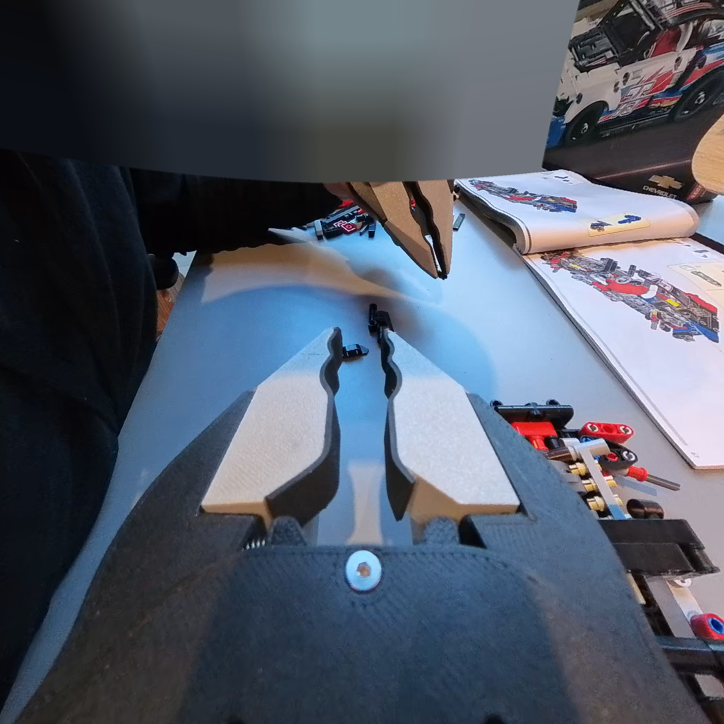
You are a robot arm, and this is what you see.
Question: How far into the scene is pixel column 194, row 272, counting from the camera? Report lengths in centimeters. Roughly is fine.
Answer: About 36 cm

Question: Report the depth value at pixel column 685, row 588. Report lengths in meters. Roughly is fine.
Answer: About 0.13 m

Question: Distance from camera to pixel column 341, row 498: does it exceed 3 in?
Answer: Yep

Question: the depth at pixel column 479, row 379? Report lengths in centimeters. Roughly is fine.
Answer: About 23 cm

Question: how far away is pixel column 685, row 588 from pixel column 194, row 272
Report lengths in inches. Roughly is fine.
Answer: About 18 in

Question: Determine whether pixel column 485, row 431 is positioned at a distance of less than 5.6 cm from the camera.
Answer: Nope

